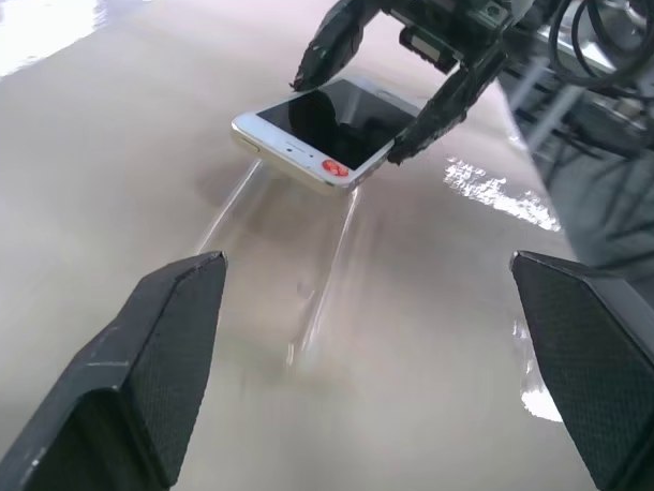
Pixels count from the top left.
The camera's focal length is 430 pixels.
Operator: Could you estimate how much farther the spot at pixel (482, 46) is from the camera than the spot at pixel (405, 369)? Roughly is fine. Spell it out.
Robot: Two inches.
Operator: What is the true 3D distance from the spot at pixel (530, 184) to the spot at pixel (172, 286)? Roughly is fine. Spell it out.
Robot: Twelve inches.
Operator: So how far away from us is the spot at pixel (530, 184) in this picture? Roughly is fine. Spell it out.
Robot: Thirteen inches.
